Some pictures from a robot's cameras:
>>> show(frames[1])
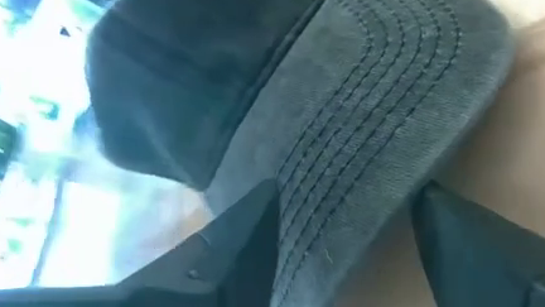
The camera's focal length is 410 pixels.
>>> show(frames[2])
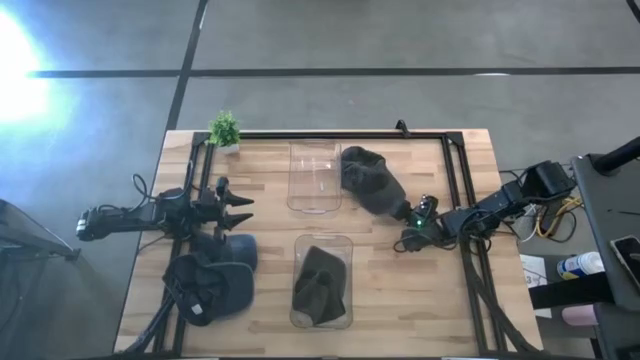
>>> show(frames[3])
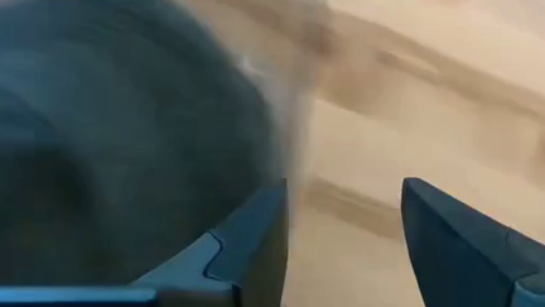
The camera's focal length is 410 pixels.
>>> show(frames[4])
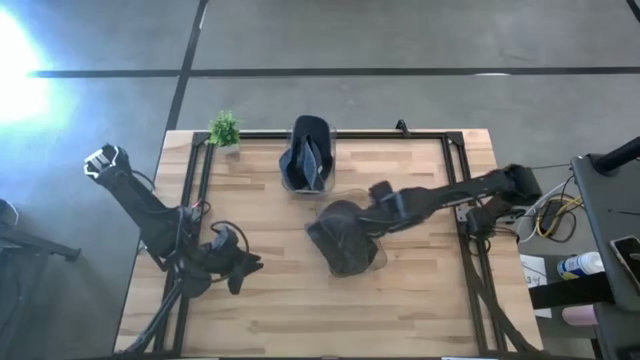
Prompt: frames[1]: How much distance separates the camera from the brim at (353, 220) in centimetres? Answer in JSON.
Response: {"result_cm": 11.8}

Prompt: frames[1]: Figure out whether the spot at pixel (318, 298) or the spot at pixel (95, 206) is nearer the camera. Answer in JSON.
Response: {"result": "spot at pixel (318, 298)"}

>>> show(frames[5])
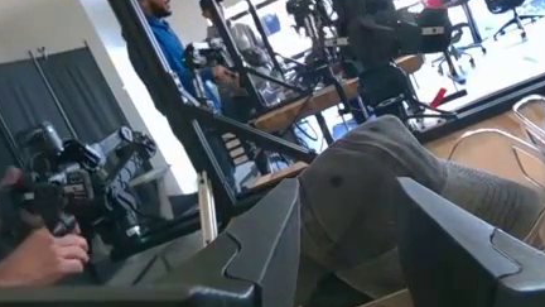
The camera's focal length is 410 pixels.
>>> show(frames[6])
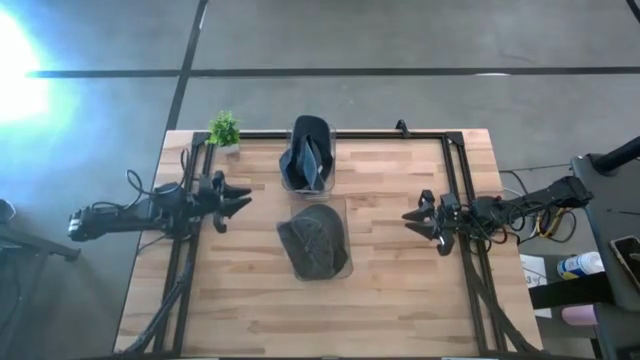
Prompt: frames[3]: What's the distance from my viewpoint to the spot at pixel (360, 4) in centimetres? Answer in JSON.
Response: {"result_cm": 25.5}

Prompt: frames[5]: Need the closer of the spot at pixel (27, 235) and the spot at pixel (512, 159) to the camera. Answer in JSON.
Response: {"result": "spot at pixel (512, 159)"}

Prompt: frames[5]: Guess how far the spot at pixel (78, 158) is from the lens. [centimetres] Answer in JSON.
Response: {"result_cm": 81.6}

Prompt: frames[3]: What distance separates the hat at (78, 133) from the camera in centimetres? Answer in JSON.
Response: {"result_cm": 25.3}

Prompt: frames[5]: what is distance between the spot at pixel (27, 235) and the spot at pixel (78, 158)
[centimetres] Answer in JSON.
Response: {"result_cm": 16.4}

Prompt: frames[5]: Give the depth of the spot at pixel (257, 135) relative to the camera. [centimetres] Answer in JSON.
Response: {"result_cm": 75.3}

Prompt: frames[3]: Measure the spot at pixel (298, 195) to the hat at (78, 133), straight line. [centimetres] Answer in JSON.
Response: {"result_cm": 13.4}

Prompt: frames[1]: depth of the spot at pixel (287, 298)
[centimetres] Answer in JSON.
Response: {"result_cm": 12.6}

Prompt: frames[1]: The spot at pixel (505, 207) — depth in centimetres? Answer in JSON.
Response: {"result_cm": 11.7}

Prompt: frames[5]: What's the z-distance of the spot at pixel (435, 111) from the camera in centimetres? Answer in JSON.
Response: {"result_cm": 74.8}

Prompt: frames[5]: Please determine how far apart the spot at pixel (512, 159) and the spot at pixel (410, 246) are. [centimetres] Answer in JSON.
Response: {"result_cm": 52.4}

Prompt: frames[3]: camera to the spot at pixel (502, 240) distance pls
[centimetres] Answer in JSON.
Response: {"result_cm": 6.8}

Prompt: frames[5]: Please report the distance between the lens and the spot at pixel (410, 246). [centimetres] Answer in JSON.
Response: {"result_cm": 9.1}

